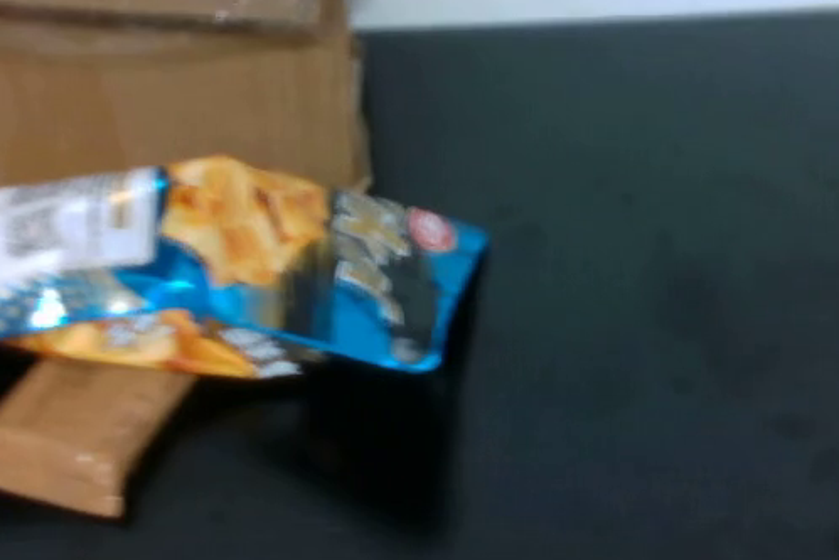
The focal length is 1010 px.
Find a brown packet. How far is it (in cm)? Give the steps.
Pixel: (80, 422)
Opposite edges: (84, 511), (100, 365)
Apparent span = sqrt((100 - 84)^2 + (511 - 365)^2) = 147 px
Actual span: about 5.1 cm
Distance from the camera = focal length * actual span / apparent span = 1010 * 5.1 / 147 = 35.0 cm
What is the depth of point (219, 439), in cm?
35.2
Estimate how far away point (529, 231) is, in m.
0.45
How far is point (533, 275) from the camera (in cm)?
42.9
